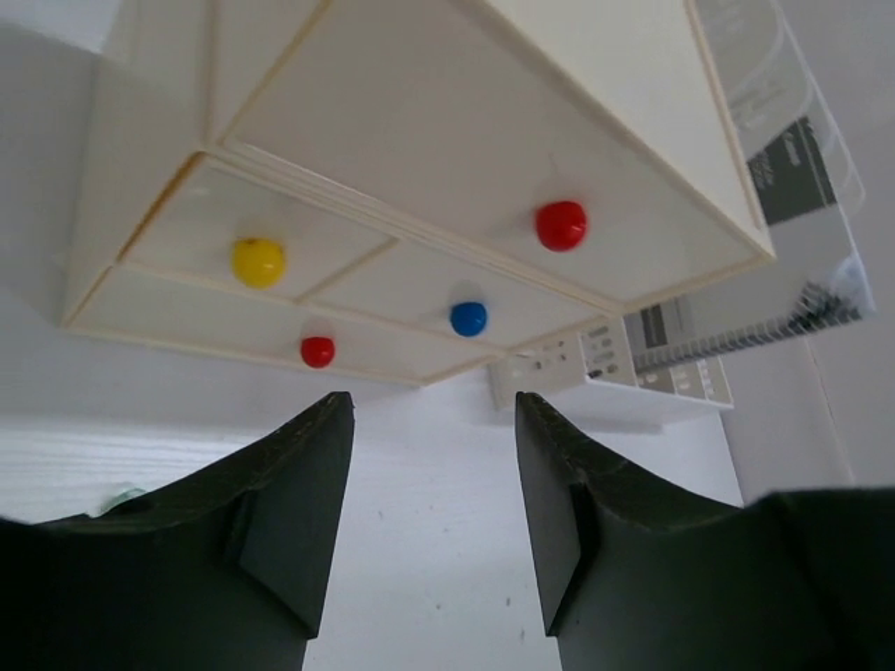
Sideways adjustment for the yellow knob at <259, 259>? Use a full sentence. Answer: The arm's lateral step to align the jaws with the yellow knob at <259, 259> is 0.061 m left.
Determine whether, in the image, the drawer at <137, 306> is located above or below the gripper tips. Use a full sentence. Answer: The drawer at <137, 306> appears above the gripper tips in the image.
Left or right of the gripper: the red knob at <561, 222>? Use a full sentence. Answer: Measured against the claw, the red knob at <561, 222> lies right.
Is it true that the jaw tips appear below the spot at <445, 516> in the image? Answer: No.
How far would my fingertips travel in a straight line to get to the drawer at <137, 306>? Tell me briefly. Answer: Distance from the fingertips to the drawer at <137, 306>: 0.157 m.
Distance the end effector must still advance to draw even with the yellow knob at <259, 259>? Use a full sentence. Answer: The approach-axis offset between the TCP and the yellow knob at <259, 259> is 0.062 m.
